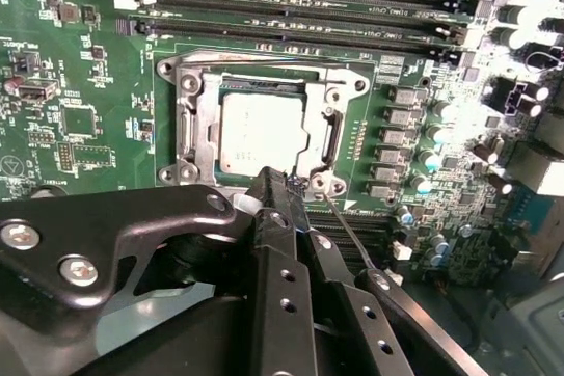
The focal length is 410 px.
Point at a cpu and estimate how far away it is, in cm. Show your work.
Position in the image: (262, 133)
Edges: (221, 133), (306, 137)
Apparent size = sqrt((306 - 221)^2 + (137 - 133)^2) = 85 px
True size ≈ 4.3 cm
Depth = focal length * true size / apparent size = 410 * 4.3 / 85 = 20.7 cm
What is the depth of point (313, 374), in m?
0.070
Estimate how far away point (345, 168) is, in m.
0.223
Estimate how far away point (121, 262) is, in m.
0.091
